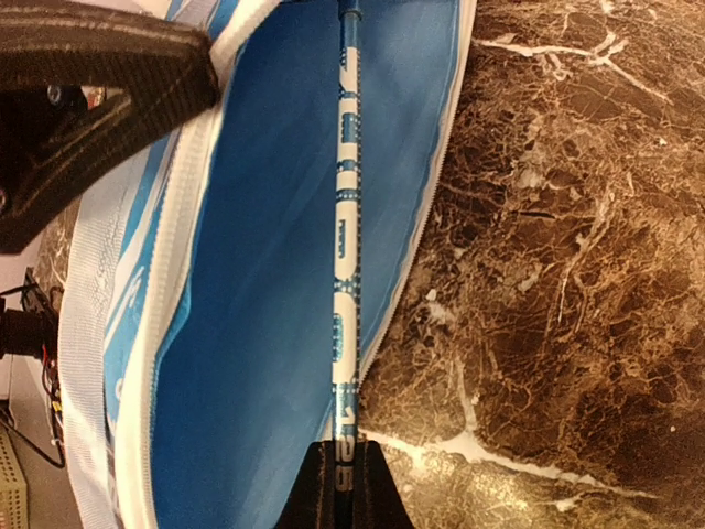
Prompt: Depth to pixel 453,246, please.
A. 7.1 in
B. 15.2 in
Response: A. 7.1 in

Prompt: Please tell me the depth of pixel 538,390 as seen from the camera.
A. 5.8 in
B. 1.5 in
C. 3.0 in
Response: A. 5.8 in

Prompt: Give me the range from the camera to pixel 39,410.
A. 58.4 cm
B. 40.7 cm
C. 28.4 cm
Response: B. 40.7 cm

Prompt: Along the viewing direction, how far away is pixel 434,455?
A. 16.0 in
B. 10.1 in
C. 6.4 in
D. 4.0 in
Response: C. 6.4 in

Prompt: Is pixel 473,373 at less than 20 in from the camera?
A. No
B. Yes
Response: B. Yes

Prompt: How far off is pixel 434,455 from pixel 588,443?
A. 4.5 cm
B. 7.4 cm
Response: B. 7.4 cm

